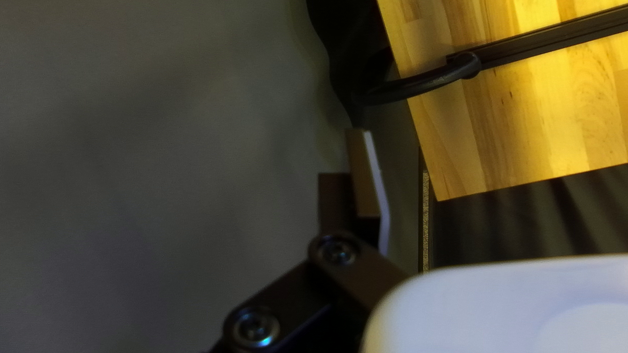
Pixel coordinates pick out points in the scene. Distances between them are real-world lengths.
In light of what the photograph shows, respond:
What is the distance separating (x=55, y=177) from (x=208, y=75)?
0.138 meters

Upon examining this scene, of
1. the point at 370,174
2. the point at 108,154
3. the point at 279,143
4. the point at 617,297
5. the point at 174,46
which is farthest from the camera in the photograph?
the point at 279,143

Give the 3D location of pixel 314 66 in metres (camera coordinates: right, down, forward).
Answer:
(0.000, -0.101, 0.488)

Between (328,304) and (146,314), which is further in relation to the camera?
(146,314)

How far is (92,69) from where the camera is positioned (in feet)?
0.926

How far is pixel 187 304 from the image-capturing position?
1.026 ft

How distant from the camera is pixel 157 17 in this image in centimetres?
33.0

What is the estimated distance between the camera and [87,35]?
0.283 m

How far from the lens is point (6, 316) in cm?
22.5

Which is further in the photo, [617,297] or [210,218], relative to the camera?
[210,218]

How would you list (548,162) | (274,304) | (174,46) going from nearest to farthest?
1. (274,304)
2. (174,46)
3. (548,162)

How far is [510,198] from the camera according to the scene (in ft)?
1.763

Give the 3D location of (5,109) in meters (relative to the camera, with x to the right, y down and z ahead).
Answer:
(-0.139, -0.030, 0.238)

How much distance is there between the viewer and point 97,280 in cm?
26.5

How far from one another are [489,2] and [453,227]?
214 millimetres

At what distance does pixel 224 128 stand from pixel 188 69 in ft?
0.154

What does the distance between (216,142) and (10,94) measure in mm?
140

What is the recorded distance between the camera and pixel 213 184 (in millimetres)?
349

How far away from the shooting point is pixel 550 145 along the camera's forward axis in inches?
20.36

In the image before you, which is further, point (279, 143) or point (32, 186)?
point (279, 143)

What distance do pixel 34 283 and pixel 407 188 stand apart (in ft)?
1.214

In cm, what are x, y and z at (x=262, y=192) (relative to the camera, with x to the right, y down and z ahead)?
(-3.8, 1.1, 39.2)

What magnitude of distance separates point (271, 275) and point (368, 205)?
28.0 cm
